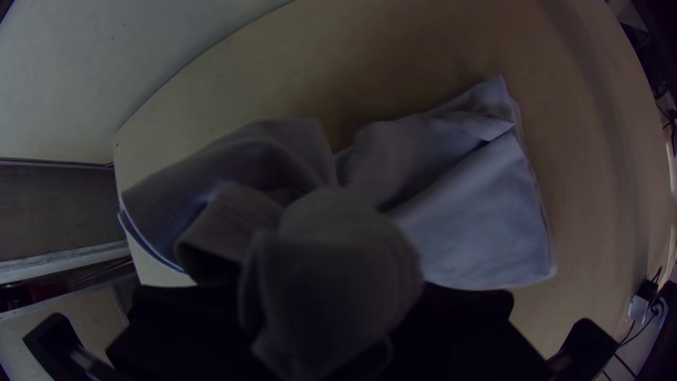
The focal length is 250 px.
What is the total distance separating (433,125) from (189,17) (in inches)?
13.09

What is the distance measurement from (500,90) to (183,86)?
1.387 ft

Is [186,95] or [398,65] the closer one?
[398,65]

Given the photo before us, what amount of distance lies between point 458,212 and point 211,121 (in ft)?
1.004

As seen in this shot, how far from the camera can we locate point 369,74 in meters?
0.248

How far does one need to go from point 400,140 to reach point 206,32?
0.321m

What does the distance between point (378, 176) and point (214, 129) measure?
232mm

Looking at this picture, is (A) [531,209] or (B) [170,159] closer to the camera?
(A) [531,209]

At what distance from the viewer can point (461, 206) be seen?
165 millimetres

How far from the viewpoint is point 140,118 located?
33.9 centimetres

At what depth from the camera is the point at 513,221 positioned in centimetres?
15.6

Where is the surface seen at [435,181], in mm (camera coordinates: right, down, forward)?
(84, -9, 168)

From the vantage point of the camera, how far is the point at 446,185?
0.162 meters

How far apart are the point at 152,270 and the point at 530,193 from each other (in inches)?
20.91

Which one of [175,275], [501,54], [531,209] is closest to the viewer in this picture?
[531,209]

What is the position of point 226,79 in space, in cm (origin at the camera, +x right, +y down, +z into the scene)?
(-13.5, -16.0, 29.5)

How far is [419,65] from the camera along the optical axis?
234 mm

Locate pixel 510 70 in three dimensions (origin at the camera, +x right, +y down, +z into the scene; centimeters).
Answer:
(23.0, -15.2, 20.2)

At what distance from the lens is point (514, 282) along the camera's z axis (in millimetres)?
155

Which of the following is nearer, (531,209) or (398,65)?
(531,209)

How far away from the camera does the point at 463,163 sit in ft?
0.520

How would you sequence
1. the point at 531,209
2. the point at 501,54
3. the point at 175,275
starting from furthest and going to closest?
the point at 175,275 → the point at 501,54 → the point at 531,209

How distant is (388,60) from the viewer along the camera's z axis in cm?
24.3
